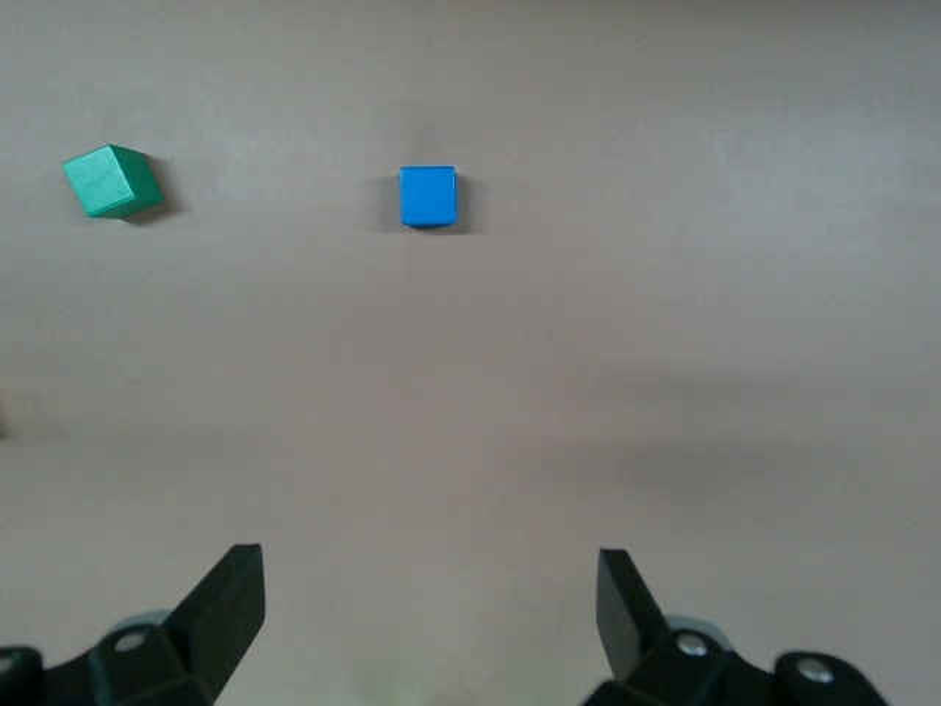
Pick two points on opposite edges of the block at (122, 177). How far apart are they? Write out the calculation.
Real size ≈ 6.5 cm
Opposite edges: (78, 196), (149, 167)
Apparent size = √((149 − 78)² + (196 − 167)²) = 77 px
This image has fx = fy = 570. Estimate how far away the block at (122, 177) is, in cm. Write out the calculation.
Distance from the camera = focal length × real size ÷ apparent size = 570 × 6.5 ÷ 77 = 48.1 cm
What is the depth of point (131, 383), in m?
0.58
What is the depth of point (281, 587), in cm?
63.6
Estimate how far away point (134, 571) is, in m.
0.63
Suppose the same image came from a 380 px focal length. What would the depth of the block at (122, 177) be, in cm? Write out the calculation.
Distance from the camera = focal length × real size ÷ apparent size = 380 × 6.5 ÷ 77 = 32.1 cm
